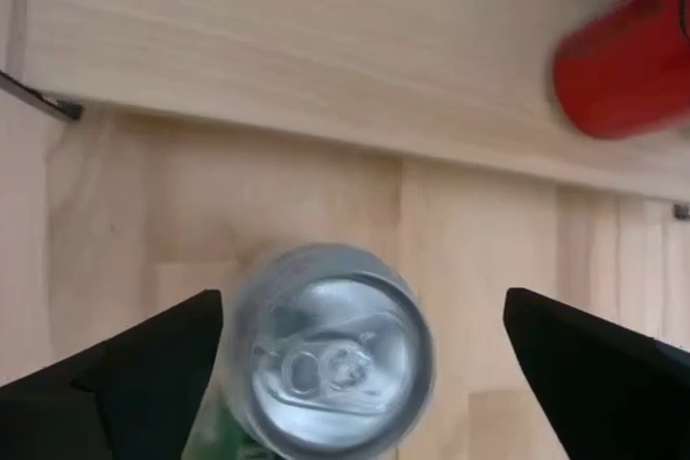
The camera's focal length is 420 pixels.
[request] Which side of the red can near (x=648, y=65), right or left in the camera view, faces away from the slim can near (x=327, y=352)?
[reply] right
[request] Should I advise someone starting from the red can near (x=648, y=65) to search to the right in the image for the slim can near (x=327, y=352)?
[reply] no
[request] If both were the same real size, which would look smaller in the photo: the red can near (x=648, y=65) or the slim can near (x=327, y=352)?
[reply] the red can
